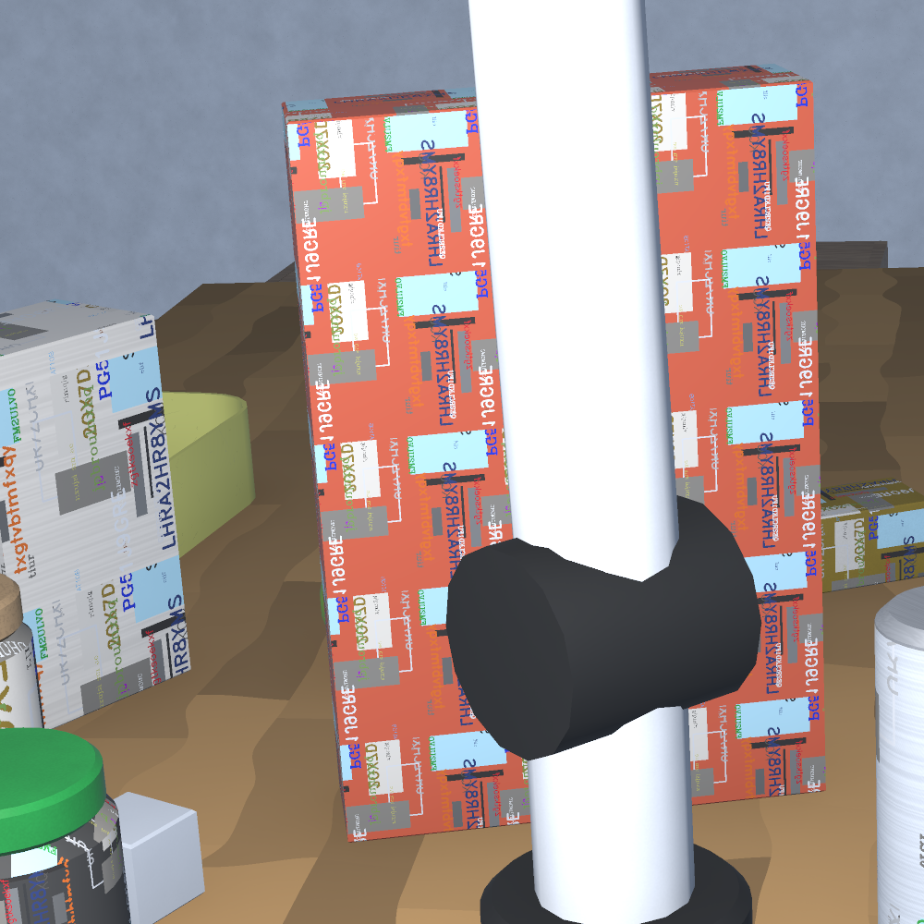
Input: what depth is pixel [139, 427] at
Report lengths in inches. Roughly is fine.
Output: about 40 in
Input: the camera and pixel [181, 484] less than 30 in apart?
Output: no
Input: Looking at this photo, what's the depth of pixel [161, 414] in inches? Roughly is fine.
Output: about 40 in
Input: If you measured straight from pixel [139, 427] to pixel [181, 484] with a ruler, what would you get in inches? Roughly is fine.
Output: about 8 in
Input: Can you tell how far pixel [21, 524] is from the camera in inches? Roughly is fine.
Output: about 38 in
Input: In terms of distance from the camera, by what margin does pixel [38, 17] exceed pixel [5, 684] in inches? Roughly is fine.
Output: about 118 in
Input: I need to know: is pixel [338, 362] over 73 in from the camera?
Output: no
